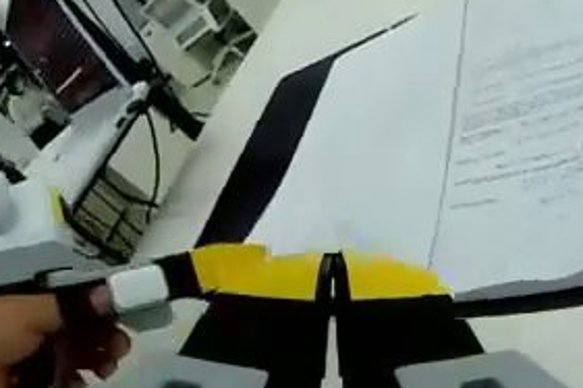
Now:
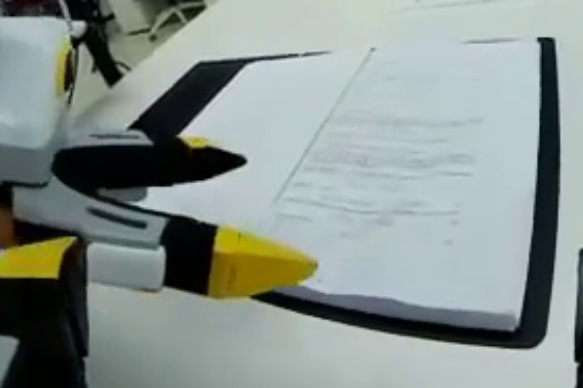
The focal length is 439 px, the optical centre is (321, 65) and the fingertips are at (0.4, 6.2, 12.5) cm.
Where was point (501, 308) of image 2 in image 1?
out of view
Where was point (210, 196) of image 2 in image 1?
[364, 215]
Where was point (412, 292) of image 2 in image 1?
out of view
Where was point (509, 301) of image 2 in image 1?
out of view
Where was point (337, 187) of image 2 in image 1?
[509, 149]
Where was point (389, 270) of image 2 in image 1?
out of view
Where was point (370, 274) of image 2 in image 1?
out of view
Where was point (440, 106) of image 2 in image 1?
[576, 18]
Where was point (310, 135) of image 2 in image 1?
[447, 105]
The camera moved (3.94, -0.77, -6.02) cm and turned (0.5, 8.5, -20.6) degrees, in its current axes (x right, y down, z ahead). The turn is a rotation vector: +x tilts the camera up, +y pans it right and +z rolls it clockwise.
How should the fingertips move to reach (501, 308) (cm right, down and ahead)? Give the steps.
In image 1: out of view, so can't triangulate
Estimated depth ≈ 18.7 cm
Right of the camera ≈ 9.2 cm
Down from the camera ≈ 12.5 cm
Offset = (right, down, depth) − fingertips = (9.2, 12.5, 18.7) − (0.4, 6.2, 12.5) = (8.8, 6.3, 6.2) cm
Would closing now pinch that exact spot? no
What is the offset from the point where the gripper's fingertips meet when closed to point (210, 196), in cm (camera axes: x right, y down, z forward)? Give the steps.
In image 1: (364, 215)
Lens distortion: too large to triangulate
Estimated depth ≈ 34.9 cm
Right of the camera ≈ -9.3 cm
Down from the camera ≈ 11.0 cm
Offset = (right, down, depth) − fingertips = (-9.3, 11.0, 34.9) − (0.4, 6.2, 12.5) = (-9.7, 4.8, 22.4) cm
Would closing now pinch that exact spot? no
